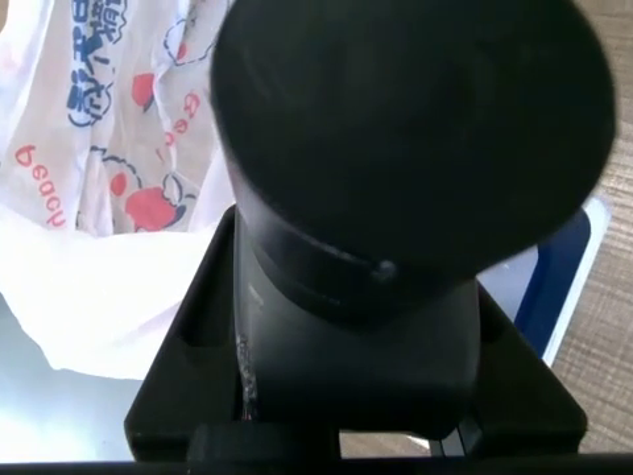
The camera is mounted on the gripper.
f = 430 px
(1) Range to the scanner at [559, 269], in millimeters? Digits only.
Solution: 139
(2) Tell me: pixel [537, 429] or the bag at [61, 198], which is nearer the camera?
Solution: pixel [537, 429]
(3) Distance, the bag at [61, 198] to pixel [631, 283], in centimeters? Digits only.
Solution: 34.2
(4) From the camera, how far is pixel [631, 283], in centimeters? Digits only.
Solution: 18.5
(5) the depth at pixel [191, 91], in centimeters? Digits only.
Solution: 30.1
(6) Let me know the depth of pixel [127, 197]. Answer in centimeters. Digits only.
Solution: 31.2
